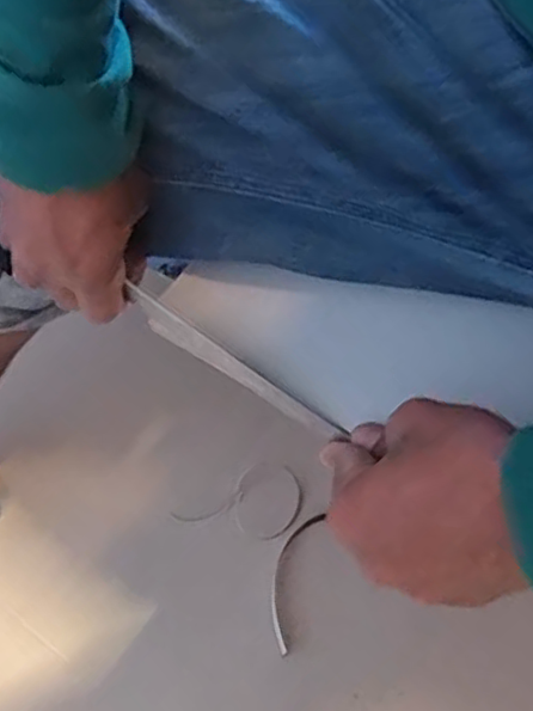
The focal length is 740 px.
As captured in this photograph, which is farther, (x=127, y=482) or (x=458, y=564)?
(x=127, y=482)

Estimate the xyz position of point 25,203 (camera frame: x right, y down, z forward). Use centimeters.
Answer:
(-12.1, -7.6, 37.1)

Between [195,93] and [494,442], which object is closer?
[494,442]

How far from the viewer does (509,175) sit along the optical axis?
340 millimetres

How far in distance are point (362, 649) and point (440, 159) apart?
0.48 metres

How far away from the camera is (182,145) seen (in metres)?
0.39

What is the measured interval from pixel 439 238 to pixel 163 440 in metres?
0.48

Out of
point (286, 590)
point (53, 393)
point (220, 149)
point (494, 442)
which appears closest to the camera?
point (494, 442)

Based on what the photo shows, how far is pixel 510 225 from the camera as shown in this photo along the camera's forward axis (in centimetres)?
34.4

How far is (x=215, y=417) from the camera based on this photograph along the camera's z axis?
0.79m

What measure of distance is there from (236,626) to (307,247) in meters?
0.41

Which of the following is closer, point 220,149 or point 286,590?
point 220,149

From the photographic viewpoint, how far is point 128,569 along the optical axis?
2.350 ft

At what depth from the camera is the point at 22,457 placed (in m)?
0.77

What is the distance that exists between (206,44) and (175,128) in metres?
0.04

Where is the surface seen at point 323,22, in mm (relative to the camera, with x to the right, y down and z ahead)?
(26, -158, 362)

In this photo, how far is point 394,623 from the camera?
2.247ft

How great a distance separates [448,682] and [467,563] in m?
0.43

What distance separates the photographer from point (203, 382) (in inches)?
31.53

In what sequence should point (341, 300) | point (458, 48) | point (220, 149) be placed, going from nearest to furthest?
point (458, 48) → point (220, 149) → point (341, 300)

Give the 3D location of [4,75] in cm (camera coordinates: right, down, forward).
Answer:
(-11.1, -11.8, 31.4)

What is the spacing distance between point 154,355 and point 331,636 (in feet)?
1.12

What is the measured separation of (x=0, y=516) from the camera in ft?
2.42
